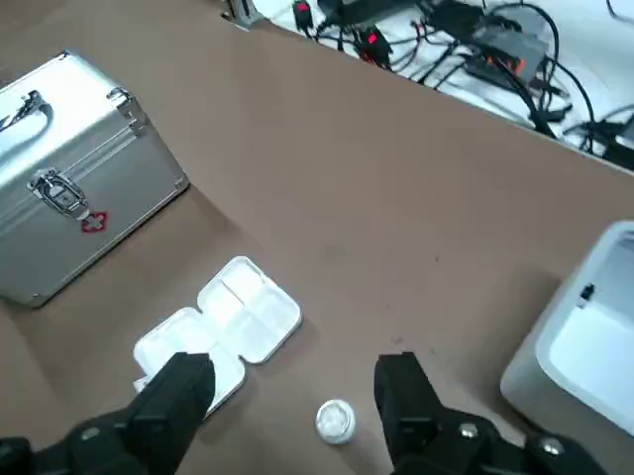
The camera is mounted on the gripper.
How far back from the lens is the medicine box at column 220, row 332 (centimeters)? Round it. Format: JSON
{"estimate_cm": 40}

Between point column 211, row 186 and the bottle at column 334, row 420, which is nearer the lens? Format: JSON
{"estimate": "bottle at column 334, row 420"}

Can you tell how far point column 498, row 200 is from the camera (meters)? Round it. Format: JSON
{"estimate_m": 0.45}

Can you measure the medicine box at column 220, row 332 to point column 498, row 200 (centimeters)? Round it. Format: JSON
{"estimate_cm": 35}

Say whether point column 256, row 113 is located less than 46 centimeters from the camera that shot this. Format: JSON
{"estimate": false}

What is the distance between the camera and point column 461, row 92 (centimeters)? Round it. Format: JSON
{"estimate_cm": 57}

